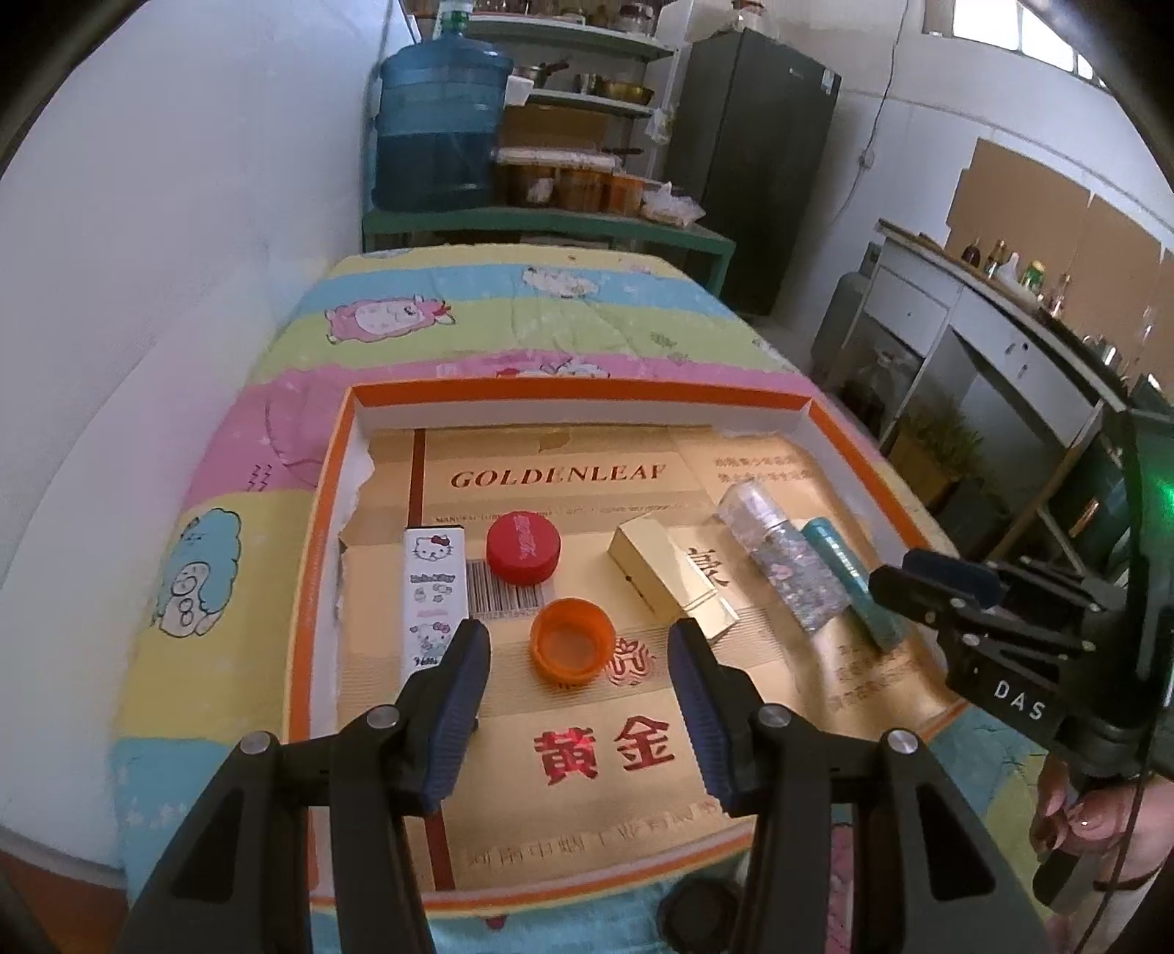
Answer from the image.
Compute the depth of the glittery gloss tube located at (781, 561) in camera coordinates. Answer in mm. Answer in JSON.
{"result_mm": 191}
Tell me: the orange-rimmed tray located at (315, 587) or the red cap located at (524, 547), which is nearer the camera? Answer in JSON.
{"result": "orange-rimmed tray"}
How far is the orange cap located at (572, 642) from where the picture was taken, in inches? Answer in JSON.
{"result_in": 6.3}
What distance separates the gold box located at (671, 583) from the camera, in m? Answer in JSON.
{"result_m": 0.169}
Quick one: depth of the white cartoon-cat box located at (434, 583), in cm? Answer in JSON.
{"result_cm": 15.7}
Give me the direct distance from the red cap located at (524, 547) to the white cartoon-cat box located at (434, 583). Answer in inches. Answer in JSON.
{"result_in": 1.5}
